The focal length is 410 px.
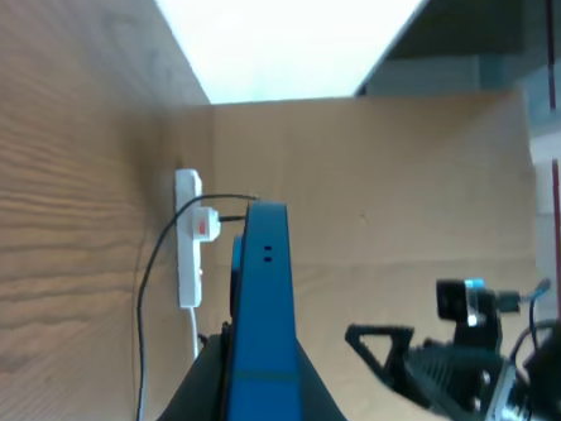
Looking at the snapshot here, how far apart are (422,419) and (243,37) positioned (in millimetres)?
947

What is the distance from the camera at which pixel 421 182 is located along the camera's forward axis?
3.345 ft

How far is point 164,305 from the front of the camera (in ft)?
1.70

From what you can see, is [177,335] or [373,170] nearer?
[177,335]

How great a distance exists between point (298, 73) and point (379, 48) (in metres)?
0.17

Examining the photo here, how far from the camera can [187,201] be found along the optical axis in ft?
1.96

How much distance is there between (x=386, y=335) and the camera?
426 mm

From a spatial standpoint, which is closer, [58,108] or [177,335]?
[58,108]

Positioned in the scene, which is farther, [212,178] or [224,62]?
[212,178]

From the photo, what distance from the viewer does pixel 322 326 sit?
1.03 metres

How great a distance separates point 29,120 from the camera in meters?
0.23

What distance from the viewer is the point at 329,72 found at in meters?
0.85

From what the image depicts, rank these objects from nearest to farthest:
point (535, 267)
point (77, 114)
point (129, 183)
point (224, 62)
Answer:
point (77, 114) → point (129, 183) → point (224, 62) → point (535, 267)

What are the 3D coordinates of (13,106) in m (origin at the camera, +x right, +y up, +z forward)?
(-0.143, 0.056, 0.210)

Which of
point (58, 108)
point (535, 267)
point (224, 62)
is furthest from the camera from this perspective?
point (535, 267)

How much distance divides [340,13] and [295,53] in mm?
160

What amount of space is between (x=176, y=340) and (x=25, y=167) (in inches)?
16.21

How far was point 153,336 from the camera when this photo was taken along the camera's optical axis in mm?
460

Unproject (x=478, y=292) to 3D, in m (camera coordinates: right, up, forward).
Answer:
(0.184, -0.077, 0.393)

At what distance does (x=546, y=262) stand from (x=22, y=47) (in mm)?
3611

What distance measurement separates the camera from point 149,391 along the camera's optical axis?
0.44 meters

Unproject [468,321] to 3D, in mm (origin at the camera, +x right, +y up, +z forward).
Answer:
(175, -104, 393)

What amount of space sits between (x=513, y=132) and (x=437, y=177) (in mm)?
207
